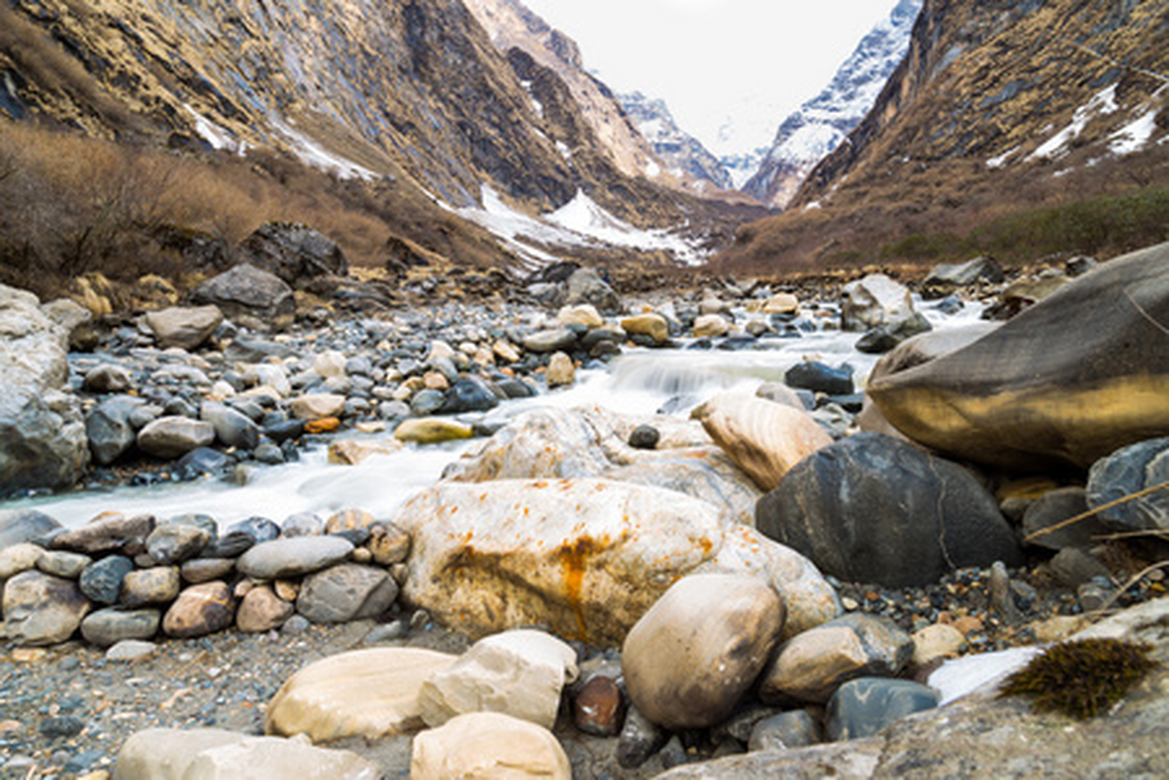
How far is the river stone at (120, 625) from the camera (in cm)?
284.4
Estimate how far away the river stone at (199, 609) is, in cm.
298.2
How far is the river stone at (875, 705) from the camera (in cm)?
179.5
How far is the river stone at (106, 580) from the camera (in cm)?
297.9
